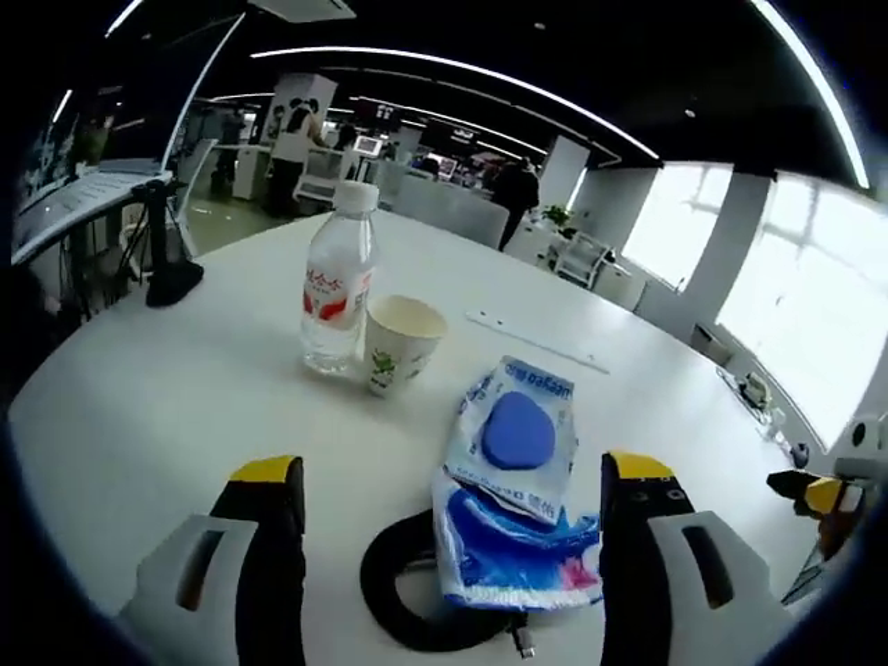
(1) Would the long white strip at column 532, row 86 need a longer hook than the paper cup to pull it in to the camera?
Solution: yes
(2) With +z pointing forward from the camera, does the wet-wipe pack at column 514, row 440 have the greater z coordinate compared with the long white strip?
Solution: no
